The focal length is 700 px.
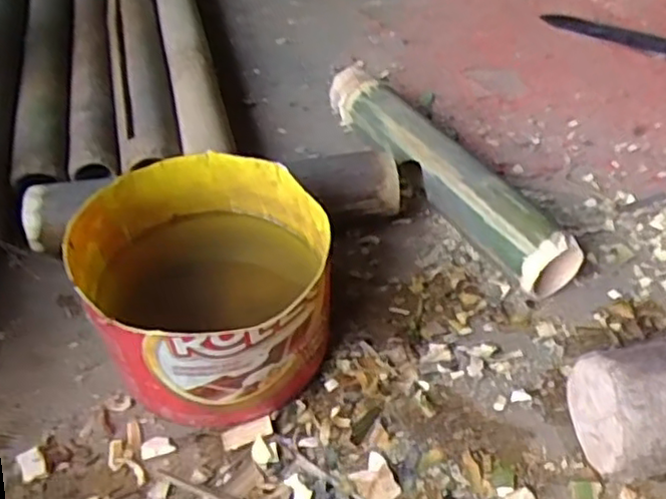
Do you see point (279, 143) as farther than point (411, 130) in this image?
Yes

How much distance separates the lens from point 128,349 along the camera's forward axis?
39.4 cm

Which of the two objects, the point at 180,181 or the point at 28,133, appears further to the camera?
the point at 28,133

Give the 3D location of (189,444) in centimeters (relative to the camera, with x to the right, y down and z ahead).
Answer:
(-8.7, 11.8, 42.5)

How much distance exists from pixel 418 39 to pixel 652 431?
1.682 ft

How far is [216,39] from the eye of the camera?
2.529 feet

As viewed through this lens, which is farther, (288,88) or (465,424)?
(288,88)

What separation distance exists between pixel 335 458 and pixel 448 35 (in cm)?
50.6

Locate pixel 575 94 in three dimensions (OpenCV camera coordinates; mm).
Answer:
(229, -146, 661)

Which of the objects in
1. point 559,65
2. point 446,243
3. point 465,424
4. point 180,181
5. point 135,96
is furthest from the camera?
point 559,65

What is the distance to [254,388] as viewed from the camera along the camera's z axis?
16.12 inches

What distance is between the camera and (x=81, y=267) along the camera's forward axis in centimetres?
43.1

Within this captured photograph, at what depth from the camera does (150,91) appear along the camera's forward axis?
1.978 feet

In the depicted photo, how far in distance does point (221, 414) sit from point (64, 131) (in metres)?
0.31

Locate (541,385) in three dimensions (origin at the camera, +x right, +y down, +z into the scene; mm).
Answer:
(134, 88, 451)

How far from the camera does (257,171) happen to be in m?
0.47

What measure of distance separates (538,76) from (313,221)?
1.168 ft

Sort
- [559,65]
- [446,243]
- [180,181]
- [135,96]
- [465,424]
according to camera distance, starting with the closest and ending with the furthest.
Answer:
[465,424] < [180,181] < [446,243] < [135,96] < [559,65]

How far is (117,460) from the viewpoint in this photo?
0.41m

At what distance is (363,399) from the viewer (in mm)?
445

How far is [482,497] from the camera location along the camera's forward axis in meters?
0.40

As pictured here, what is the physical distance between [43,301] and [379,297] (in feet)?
0.80

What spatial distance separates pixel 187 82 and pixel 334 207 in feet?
0.69
